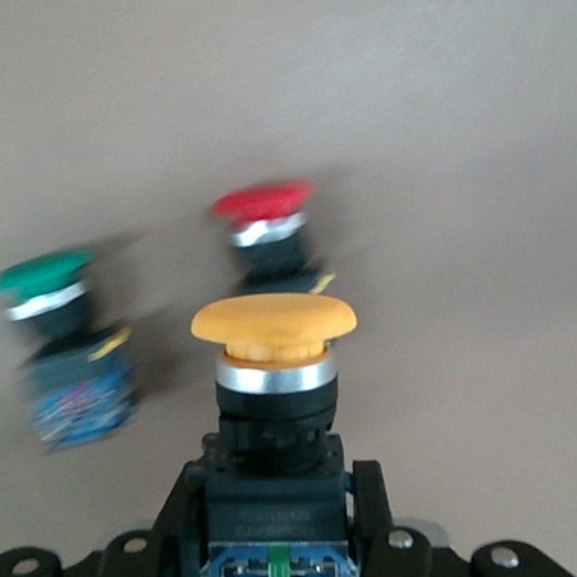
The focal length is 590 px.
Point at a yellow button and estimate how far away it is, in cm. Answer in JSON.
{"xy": [261, 328], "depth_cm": 13.9}
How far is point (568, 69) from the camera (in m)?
0.256
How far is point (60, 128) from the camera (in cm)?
25.5
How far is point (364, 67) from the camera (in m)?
0.253
